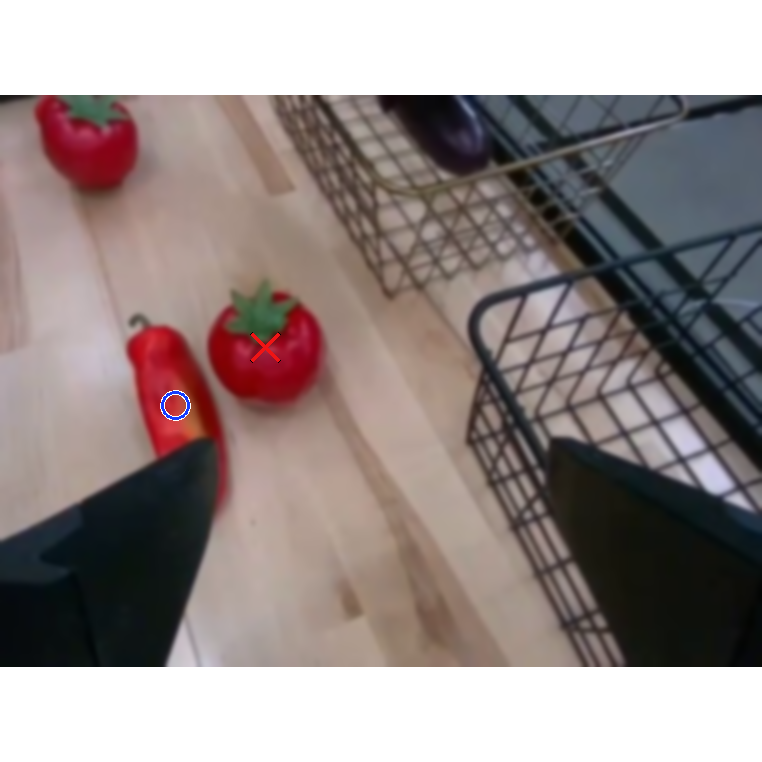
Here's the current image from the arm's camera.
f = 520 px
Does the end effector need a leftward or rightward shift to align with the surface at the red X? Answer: left
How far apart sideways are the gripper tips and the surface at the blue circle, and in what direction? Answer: 0.108 m to the left
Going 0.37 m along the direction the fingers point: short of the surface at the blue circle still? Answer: no
